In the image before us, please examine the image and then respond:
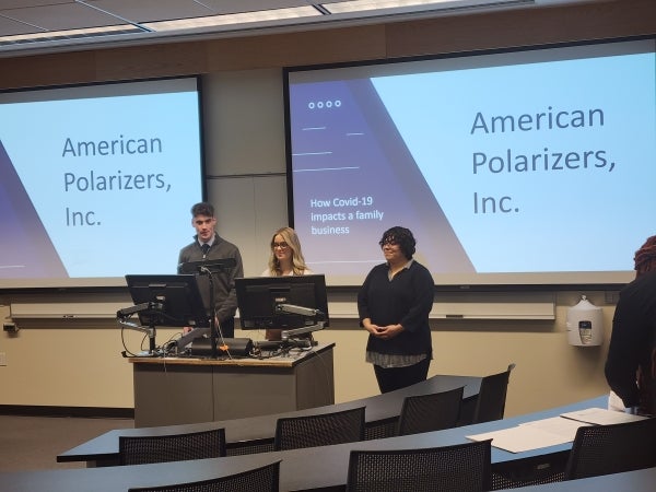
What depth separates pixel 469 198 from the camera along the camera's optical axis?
5.99m

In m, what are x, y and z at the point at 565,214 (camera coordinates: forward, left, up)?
(5.75, -1.77, 0.23)

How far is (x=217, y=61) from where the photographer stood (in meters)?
6.57

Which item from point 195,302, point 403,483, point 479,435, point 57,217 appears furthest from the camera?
point 57,217

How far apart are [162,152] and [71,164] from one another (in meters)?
0.90

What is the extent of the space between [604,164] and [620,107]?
42 cm

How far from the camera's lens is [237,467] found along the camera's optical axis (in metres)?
2.70

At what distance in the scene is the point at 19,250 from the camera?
7098mm

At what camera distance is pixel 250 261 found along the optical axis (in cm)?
662

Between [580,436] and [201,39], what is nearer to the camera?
[580,436]

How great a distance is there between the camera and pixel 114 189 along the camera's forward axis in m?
6.82

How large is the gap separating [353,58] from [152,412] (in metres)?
3.23

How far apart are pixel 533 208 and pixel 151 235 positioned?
10.5 ft

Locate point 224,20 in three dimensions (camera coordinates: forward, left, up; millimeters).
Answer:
(5863, 784, 1713)

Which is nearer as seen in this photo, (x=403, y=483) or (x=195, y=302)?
(x=403, y=483)

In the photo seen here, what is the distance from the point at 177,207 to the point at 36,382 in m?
2.21

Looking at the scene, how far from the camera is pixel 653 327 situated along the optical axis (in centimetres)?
281

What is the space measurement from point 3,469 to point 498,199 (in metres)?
4.09

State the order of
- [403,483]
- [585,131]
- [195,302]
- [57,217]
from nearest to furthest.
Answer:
1. [403,483]
2. [195,302]
3. [585,131]
4. [57,217]

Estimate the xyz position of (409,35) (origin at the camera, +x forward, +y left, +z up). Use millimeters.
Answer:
(6105, -644, 1663)

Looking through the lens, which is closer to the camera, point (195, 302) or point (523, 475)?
point (523, 475)

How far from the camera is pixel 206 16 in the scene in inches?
226

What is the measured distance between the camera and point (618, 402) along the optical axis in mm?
3248
